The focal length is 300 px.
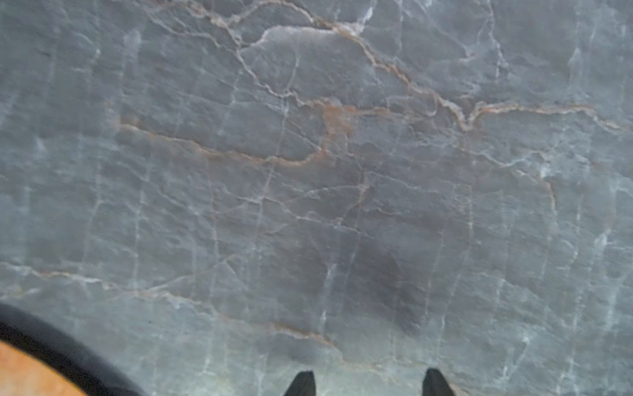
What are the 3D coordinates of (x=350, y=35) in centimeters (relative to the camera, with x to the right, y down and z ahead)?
(1.3, -5.2, 10.6)

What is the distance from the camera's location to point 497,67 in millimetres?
103

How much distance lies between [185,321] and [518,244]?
0.124 meters

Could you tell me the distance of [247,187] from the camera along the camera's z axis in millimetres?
108

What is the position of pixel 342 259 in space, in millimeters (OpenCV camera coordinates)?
(10, 21, 106)

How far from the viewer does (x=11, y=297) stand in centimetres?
11.1

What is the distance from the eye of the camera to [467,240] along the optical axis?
0.102 meters

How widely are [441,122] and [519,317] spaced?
0.076 meters

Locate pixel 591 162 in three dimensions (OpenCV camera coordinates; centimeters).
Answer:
(10.5, -1.3, 10.0)

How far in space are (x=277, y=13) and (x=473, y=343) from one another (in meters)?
0.131

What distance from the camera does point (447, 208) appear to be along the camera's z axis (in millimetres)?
103

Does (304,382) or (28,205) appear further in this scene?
(28,205)

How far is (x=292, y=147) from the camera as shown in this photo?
10.7cm

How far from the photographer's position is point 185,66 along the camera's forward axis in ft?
0.357

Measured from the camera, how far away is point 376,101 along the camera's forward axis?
0.347ft

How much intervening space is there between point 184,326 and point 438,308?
91mm

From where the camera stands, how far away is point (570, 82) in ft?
0.330

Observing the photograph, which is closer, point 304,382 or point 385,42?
point 304,382

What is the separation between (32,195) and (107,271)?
0.032 m

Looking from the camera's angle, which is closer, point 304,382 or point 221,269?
point 304,382

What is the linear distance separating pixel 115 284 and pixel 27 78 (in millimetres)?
66
